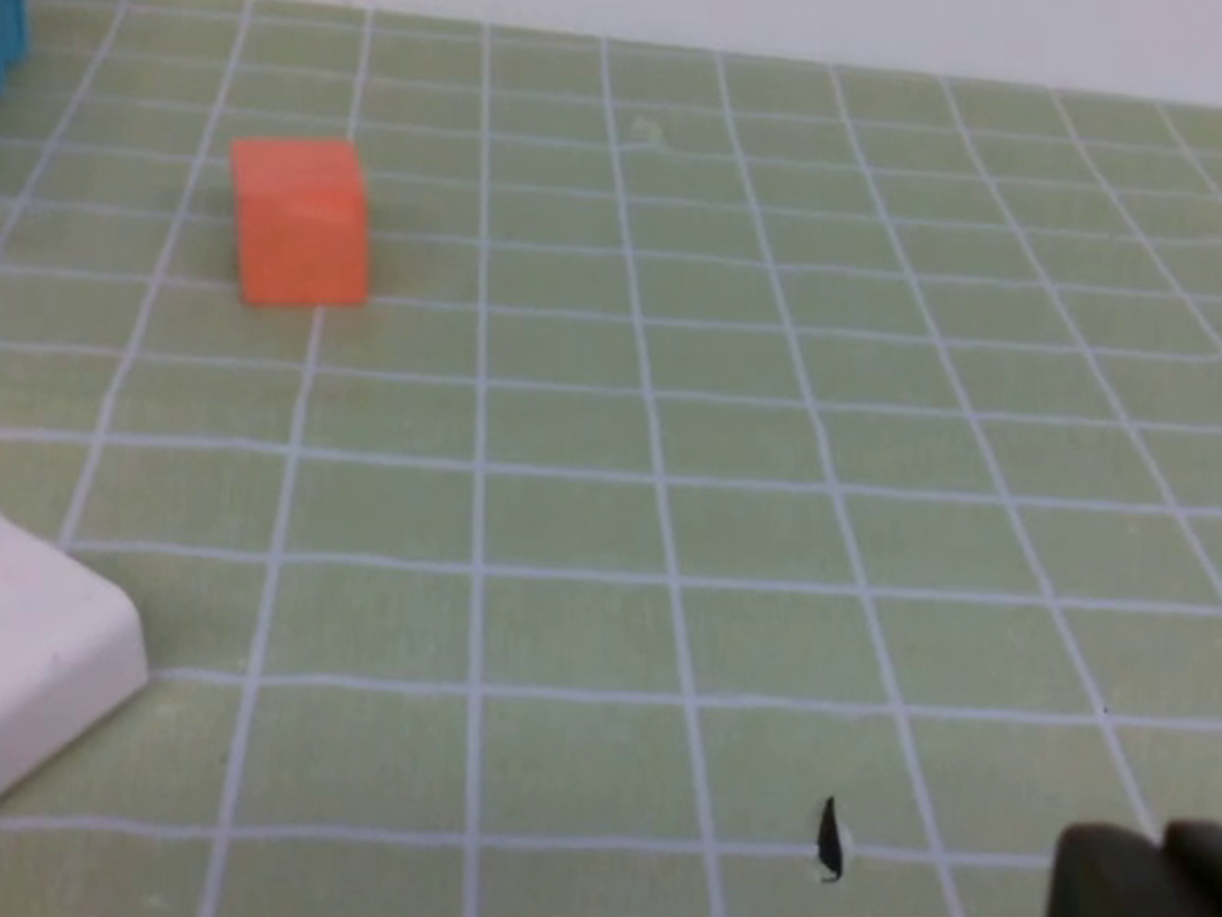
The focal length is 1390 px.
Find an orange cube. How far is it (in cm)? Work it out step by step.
Pixel: (299, 185)
Endpoints: (299, 139), (299, 306)
Apparent size = 306 − 139 = 167 px
Actual size ≈ 5.0 cm
Depth = focal length × actual size ÷ apparent size = 1390 × 5.0 ÷ 167 = 41.6 cm
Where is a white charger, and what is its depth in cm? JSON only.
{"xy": [1, 647], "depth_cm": 26.9}
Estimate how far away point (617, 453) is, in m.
0.390
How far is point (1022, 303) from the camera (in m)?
0.483
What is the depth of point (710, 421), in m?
0.407
